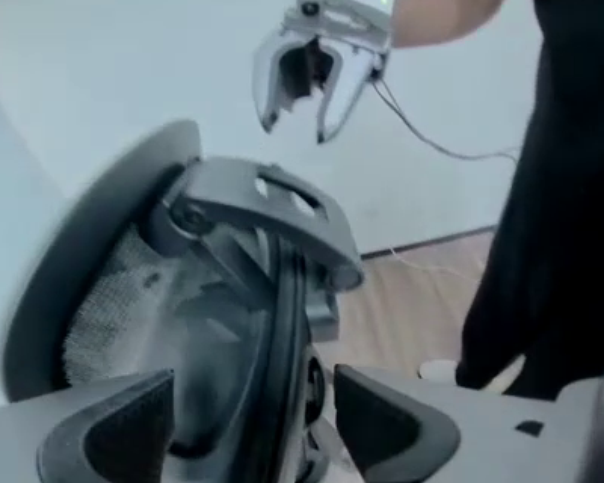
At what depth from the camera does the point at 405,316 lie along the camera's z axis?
1178 mm

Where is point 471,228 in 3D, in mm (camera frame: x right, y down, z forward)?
(1170, -111, 1446)

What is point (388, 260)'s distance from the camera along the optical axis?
4.933 feet

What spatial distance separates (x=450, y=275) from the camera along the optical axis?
1.308m

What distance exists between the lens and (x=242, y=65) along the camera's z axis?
0.813 m

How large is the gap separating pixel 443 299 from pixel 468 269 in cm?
30.4

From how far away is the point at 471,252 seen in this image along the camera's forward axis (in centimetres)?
138.6

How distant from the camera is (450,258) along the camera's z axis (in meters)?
1.393

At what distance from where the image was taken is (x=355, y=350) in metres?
1.076

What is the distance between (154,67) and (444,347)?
72.58 inches

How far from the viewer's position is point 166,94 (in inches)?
32.09

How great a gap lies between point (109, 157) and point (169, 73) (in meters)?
0.527

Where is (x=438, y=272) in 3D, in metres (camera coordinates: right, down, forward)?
(0.853, 0.174, 1.345)

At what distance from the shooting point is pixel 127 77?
2.372ft

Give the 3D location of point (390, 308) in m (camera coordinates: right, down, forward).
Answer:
(0.503, 0.365, 1.233)
